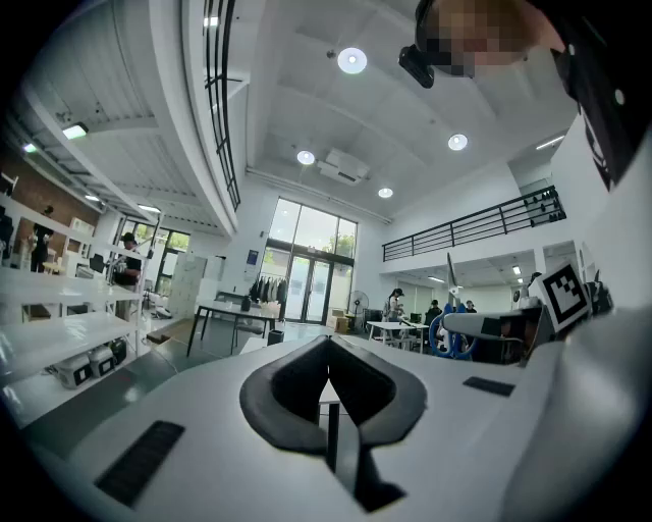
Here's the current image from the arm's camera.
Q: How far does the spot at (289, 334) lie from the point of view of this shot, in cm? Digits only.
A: 360.1
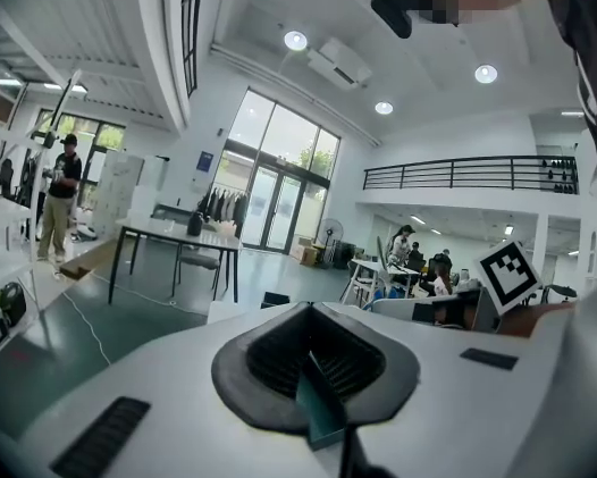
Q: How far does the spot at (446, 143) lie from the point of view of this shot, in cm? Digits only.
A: 338.1
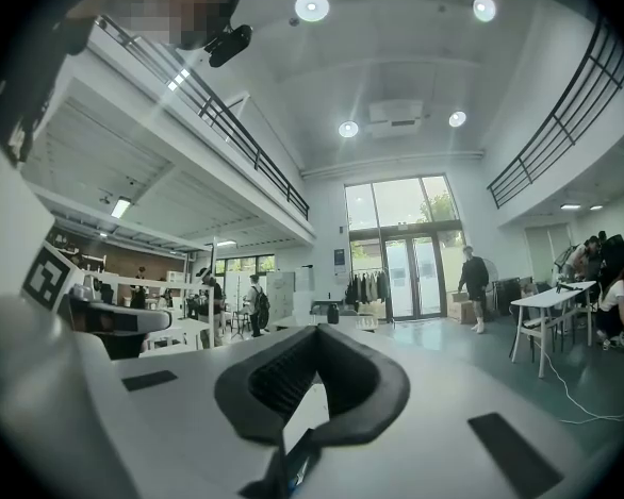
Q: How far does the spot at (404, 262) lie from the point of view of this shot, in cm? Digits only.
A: 409.1
